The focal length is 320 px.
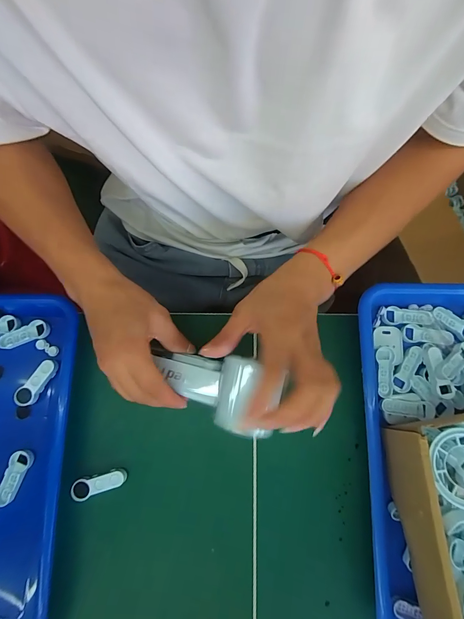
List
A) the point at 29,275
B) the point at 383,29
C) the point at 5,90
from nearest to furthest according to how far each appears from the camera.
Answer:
the point at 383,29, the point at 5,90, the point at 29,275

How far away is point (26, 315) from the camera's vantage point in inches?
13.12

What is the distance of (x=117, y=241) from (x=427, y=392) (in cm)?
41.6

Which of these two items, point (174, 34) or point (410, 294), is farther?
point (410, 294)

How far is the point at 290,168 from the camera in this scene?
0.758 feet

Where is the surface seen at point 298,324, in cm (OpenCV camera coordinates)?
(5.1, 1.1, 24.4)

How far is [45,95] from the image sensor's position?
209mm

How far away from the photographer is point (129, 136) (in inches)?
8.88

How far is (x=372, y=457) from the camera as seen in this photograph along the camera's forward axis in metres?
0.290

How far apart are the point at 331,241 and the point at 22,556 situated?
0.413 meters

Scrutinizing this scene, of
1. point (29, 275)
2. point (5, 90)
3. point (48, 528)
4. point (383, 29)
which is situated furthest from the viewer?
point (29, 275)

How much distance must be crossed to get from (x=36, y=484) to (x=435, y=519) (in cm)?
34.7

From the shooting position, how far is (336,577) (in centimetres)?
28.9

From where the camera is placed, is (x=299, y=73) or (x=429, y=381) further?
(x=429, y=381)

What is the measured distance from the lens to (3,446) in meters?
0.314

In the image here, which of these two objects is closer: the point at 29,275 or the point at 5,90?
the point at 5,90

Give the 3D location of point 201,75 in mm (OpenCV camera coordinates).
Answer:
(-18, -137, 187)

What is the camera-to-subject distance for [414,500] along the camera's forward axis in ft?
0.825

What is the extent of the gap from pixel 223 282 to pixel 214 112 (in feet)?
0.839

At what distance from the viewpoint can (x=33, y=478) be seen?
310 mm

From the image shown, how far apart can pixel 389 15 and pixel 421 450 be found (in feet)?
0.898

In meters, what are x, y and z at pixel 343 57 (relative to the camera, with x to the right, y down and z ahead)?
(0.058, -0.130, 0.164)

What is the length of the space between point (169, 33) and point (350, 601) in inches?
17.25
